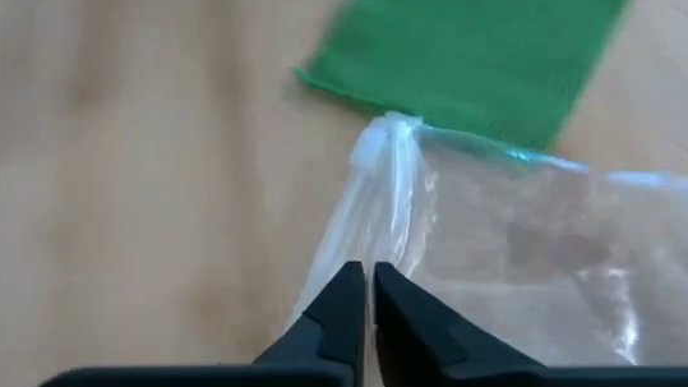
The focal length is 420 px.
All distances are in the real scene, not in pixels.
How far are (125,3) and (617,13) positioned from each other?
0.751 feet

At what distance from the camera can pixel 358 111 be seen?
0.520 ft

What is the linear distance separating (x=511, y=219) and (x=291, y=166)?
7.9cm

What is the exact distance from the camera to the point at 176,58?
19.6 centimetres

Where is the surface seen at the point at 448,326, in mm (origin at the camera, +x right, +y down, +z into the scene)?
(18, 23, 70)

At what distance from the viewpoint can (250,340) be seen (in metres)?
0.138

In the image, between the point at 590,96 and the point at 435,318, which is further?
the point at 590,96

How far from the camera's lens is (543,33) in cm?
15.1

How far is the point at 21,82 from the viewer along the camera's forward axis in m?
0.221

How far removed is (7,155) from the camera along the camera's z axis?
20.3 centimetres

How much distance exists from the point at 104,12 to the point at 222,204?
148 mm

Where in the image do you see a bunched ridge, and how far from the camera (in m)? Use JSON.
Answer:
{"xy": [389, 138], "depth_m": 0.149}

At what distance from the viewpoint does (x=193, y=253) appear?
0.155m

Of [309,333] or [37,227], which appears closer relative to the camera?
[309,333]

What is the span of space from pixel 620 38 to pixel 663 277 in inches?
3.18

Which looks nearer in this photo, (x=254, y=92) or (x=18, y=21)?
(x=254, y=92)

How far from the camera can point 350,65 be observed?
166mm

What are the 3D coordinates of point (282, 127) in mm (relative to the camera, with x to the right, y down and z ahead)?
(-25, -26, 166)
